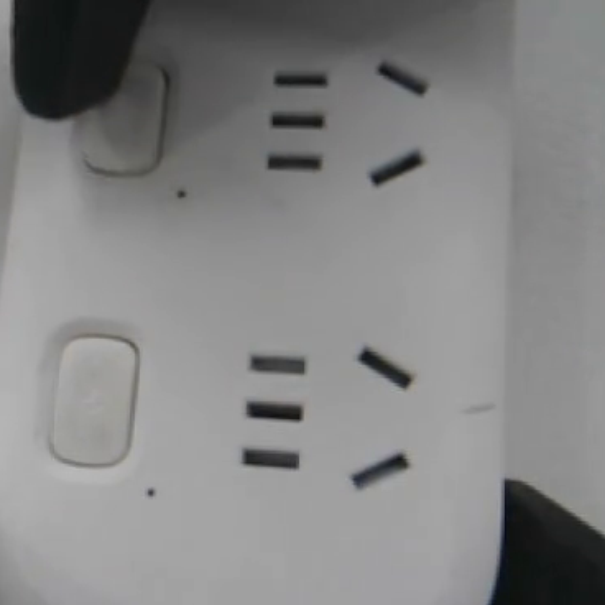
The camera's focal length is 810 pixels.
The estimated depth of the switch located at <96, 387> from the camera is 10.9 cm.
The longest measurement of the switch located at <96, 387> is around 1.8 cm.
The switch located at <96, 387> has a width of 1.1 cm.
